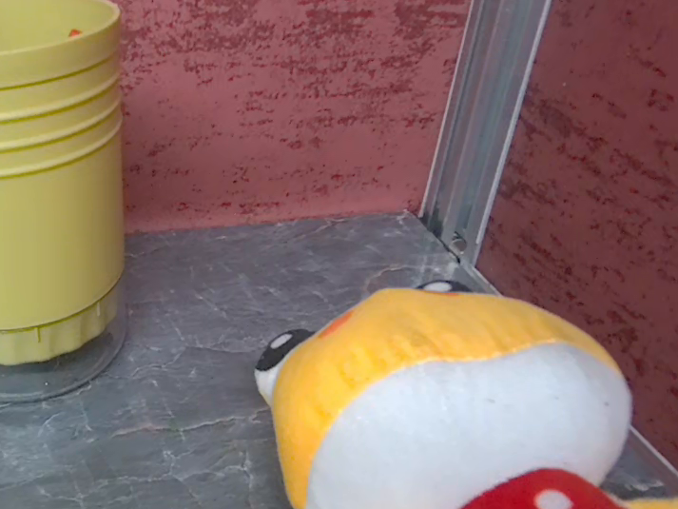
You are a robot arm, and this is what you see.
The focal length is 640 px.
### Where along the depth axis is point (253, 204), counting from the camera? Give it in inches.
Estimated at 19.7 in.

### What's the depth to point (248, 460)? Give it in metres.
Close to 0.279 m.

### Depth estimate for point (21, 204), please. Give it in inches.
Close to 9.1 in.

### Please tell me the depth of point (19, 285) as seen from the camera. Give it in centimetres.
The depth is 24.7 cm.

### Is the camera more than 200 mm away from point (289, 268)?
Yes

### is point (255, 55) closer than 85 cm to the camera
Yes

